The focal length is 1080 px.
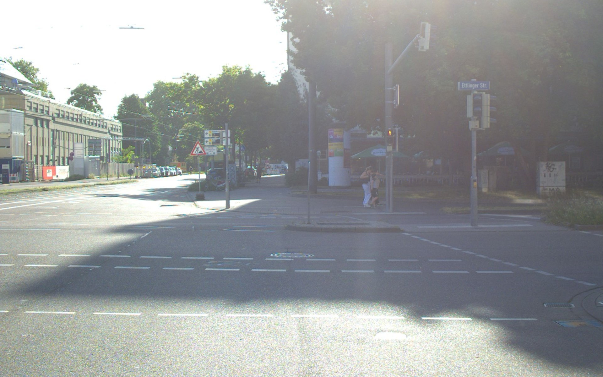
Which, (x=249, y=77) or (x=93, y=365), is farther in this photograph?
(x=249, y=77)

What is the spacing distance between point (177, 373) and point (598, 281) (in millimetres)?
8840

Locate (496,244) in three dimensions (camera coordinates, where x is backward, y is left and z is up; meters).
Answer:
(-21.29, -3.90, -1.17)

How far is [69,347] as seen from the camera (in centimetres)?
935

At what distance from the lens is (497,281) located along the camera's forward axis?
1530 centimetres

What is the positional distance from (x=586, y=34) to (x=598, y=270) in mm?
26420

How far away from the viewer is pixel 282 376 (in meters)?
8.21

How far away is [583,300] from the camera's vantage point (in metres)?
13.3

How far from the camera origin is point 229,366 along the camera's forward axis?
8596mm

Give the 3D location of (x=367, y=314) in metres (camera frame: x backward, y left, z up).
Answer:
(-11.75, -0.74, -1.41)

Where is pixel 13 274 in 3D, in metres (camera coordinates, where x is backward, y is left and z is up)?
(-15.23, 4.05, -1.26)

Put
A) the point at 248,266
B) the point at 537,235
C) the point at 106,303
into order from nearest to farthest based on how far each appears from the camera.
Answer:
the point at 106,303
the point at 248,266
the point at 537,235

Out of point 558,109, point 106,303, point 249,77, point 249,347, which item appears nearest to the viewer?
point 249,347

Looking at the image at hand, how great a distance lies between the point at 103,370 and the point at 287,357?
1.57 metres

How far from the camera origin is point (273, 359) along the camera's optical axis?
8.94 meters

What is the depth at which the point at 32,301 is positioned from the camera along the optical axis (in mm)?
12343

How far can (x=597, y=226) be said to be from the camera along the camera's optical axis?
79.9 ft

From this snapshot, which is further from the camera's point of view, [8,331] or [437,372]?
[8,331]

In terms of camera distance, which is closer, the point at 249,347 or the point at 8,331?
the point at 249,347

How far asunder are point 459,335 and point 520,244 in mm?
11123

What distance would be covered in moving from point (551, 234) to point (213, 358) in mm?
15593

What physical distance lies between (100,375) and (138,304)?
4259 mm

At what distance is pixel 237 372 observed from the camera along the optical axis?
8301mm
